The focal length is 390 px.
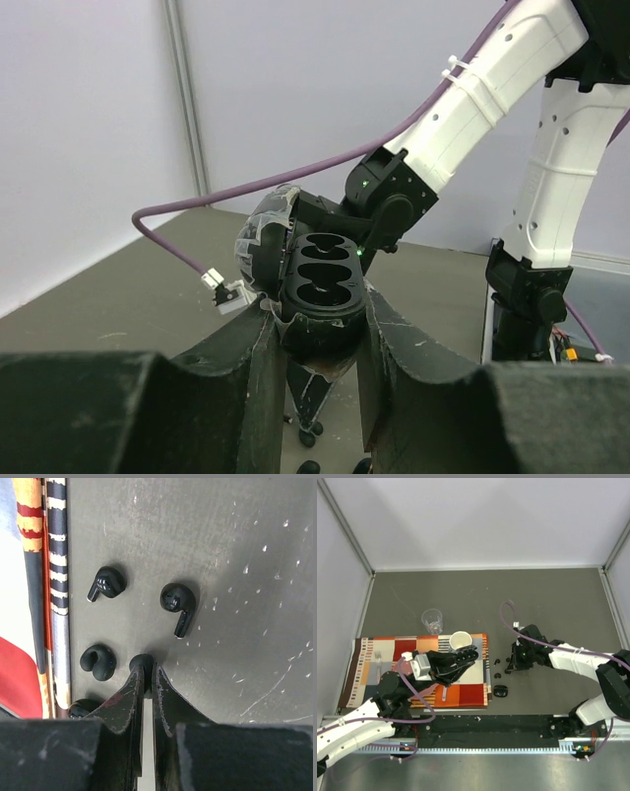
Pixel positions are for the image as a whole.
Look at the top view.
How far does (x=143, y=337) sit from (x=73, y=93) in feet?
1.51

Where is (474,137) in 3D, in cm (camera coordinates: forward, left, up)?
(34.2, -13.8, 8.9)

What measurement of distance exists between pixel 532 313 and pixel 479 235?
370mm

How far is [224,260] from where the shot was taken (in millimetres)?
748

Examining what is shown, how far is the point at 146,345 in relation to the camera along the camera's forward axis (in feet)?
1.79

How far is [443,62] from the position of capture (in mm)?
678

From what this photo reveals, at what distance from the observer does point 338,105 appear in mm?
789

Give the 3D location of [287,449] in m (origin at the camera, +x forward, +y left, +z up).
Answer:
(0.403, 0.035, -0.223)

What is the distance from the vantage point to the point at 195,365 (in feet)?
0.22

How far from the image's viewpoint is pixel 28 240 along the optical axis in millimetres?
655

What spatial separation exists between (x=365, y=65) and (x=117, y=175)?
550 mm

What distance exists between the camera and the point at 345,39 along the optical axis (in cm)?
72.7

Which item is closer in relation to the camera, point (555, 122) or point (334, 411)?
point (555, 122)

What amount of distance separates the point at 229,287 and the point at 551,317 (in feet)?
1.21

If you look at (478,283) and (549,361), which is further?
(478,283)

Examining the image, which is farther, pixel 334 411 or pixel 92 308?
pixel 92 308

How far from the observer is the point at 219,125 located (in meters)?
0.93
